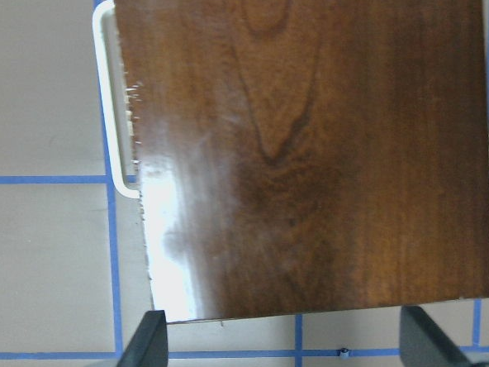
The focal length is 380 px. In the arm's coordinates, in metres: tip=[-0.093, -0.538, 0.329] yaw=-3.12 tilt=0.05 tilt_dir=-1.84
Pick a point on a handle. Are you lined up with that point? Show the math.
Handle: at (104, 10)
Where the gripper would land: (266, 245)
Offset right in the picture ~ -0.130 m
Offset up in the picture ~ 0.191 m
Picture right, in the arm's axes = (cos(yaw), sin(yaw)) = (cos(-3.12), sin(-3.12)) = (-1.000, -0.022)
Picture up, in the arm's axes = (-sin(yaw), cos(yaw)) = (0.022, -1.000)
Move = offset right * picture right + offset up * picture up = -0.130 * (-1.000, -0.022) + 0.191 * (0.022, -1.000) = (0.134, -0.188) m
Target = tip + move = (-0.093, -0.538) + (0.134, -0.188) = (0.041, -0.726) m
Length of the move = sqrt(0.134**2 + (-0.188)**2) = 0.231 m
Lined up (within 0.02 m)? 0.231 >= 0.02, so no
